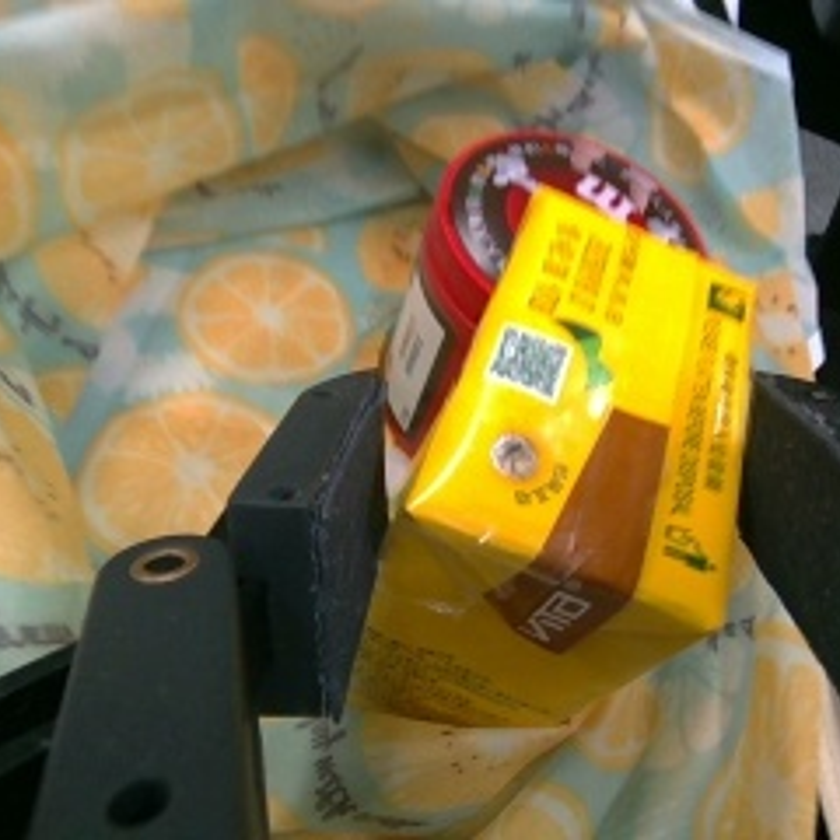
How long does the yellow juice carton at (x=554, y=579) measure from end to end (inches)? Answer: It's 3.3 inches long.
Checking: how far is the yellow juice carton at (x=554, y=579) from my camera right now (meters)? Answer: Maybe 0.089 meters.
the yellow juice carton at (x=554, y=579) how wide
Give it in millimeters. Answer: About 41 millimeters, judging by the image.
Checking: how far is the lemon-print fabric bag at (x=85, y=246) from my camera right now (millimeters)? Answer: Estimated at 179 millimeters.
